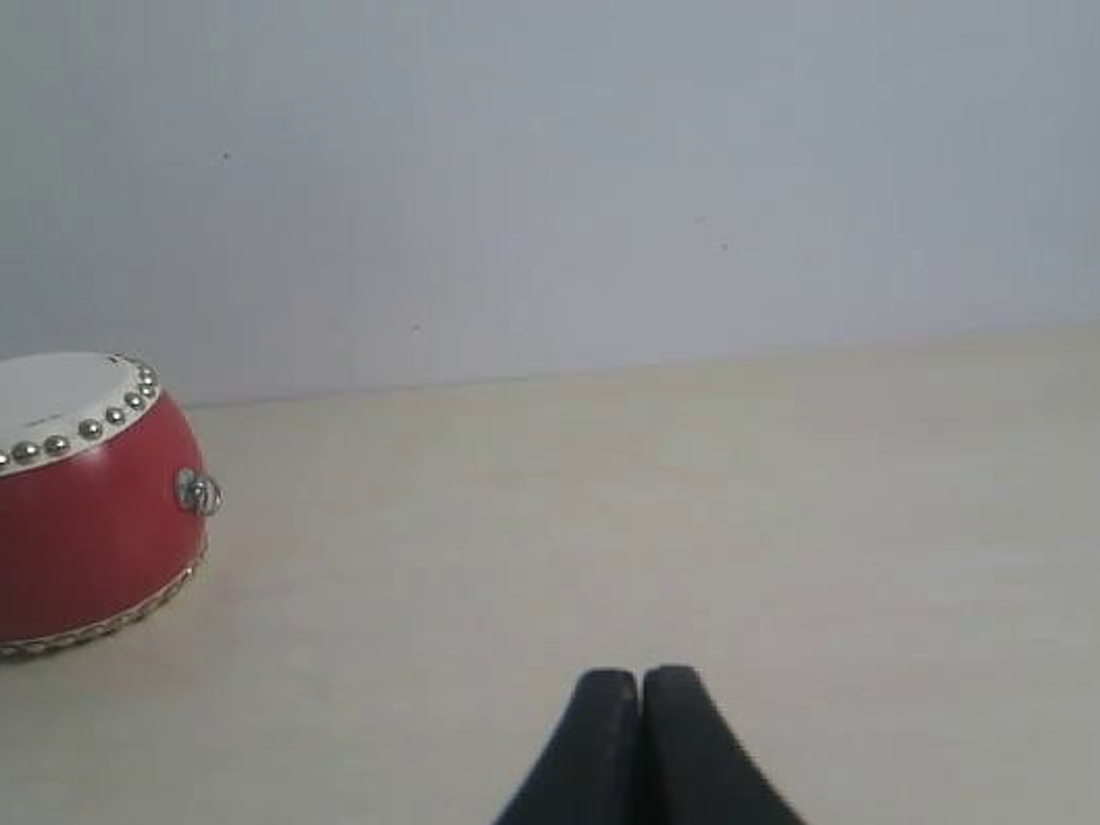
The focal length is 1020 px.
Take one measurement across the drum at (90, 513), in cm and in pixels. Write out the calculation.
Real size ≈ 13.8 cm
Edge pixels: (90, 353), (90, 638)
Size in pixels = 638 - 353 = 285 px
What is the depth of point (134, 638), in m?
0.459
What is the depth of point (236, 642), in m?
0.450
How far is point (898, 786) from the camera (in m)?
0.353
